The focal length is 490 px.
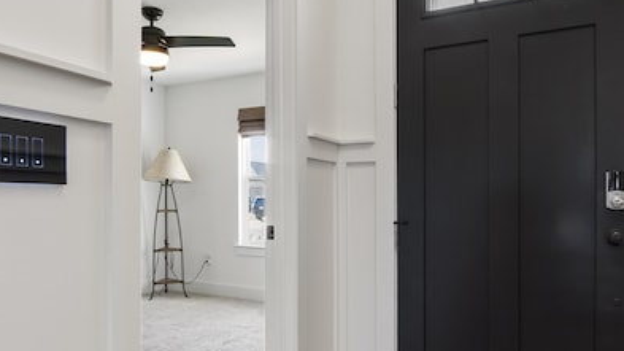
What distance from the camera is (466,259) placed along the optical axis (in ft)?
7.03

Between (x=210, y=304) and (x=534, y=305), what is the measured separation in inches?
141

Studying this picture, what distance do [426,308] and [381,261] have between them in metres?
0.29

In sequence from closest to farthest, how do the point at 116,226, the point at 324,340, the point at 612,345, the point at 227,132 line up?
the point at 116,226 → the point at 612,345 → the point at 324,340 → the point at 227,132

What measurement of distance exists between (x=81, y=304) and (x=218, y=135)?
14.7 feet

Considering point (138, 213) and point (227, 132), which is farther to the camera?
point (227, 132)

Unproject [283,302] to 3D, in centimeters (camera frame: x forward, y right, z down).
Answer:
(198, -12, 52)

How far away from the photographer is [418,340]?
87.0 inches

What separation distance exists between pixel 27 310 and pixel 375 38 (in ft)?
6.13

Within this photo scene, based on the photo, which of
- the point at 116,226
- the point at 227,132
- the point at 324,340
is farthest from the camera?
the point at 227,132

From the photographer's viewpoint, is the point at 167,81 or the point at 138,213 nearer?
the point at 138,213

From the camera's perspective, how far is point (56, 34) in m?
1.00

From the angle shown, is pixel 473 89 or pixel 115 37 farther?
pixel 473 89

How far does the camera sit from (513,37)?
2.09 m

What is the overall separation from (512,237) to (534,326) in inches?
14.5

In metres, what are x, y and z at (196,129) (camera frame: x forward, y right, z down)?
(5.58, -1.33, -0.52)

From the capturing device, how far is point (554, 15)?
2027 mm

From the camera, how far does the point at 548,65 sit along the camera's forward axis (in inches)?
79.9

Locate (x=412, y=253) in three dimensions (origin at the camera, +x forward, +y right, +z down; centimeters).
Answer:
(224, 45, 36)

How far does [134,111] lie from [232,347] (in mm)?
2705

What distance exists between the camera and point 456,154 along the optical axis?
2181 mm

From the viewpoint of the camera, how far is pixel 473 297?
83.6 inches

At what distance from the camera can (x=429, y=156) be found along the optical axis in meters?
2.23
